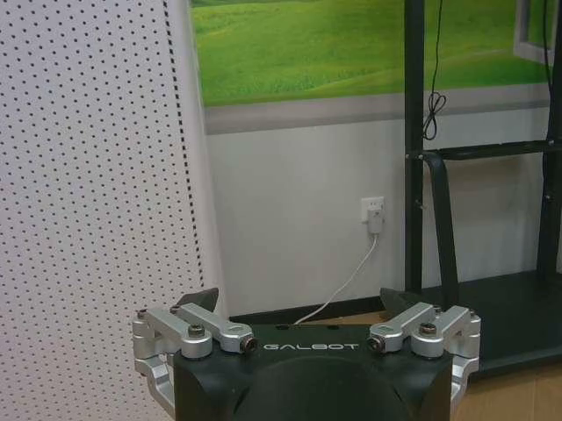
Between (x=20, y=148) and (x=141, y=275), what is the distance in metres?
0.280

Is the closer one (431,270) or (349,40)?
(349,40)

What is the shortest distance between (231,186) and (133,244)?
55.2cm

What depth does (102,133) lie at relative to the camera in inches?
21.98

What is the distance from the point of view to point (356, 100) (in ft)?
3.681

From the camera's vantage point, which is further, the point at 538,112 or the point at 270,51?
the point at 538,112

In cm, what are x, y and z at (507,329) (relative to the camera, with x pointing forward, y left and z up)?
(97.1, -64.0, -32.6)

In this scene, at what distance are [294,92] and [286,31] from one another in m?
0.181

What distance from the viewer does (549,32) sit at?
45.35 inches

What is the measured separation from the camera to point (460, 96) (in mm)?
1167

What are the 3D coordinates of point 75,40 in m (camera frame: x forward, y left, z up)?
(0.525, 0.318, 0.267)

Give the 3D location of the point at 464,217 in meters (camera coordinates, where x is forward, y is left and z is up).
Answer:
(1.264, -0.669, -0.012)

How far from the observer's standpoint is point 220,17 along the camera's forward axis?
1.019 m

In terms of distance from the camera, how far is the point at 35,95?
532 mm

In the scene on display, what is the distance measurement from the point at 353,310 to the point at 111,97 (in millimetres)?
1053

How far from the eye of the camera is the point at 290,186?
1.153 m

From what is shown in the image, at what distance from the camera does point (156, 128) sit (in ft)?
1.868

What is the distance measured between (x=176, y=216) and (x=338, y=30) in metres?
0.825

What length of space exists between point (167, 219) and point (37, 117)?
0.254 m

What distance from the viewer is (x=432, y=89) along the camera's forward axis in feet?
3.745

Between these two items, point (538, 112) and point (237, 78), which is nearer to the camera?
point (237, 78)
